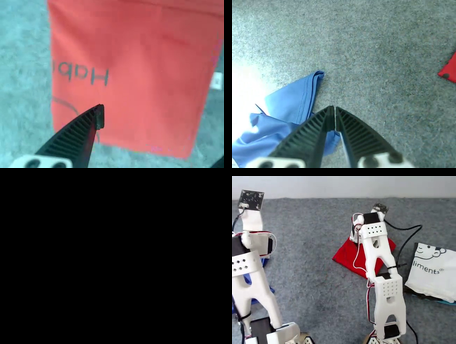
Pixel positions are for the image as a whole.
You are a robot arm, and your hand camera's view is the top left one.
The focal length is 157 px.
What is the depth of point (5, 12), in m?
0.16
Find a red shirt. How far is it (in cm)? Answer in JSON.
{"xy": [140, 52], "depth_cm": 15.8}
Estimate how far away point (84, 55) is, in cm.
16.6
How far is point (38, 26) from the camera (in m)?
0.16
